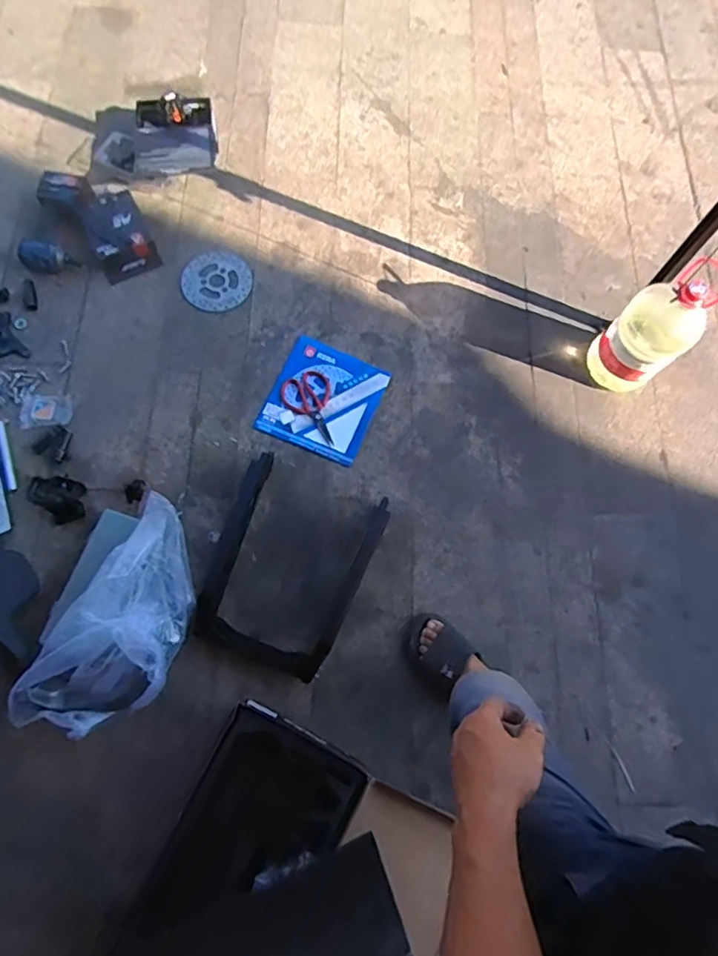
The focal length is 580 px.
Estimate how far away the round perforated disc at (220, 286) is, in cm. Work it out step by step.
Edges: (179, 282), (253, 282)
True size ≈ 18.2 cm
Size in the image = 253 - 179 = 74 px
Distance from the camera = focal length × true size / size in the image = 580 × 18.2 / 74 = 142.6 cm
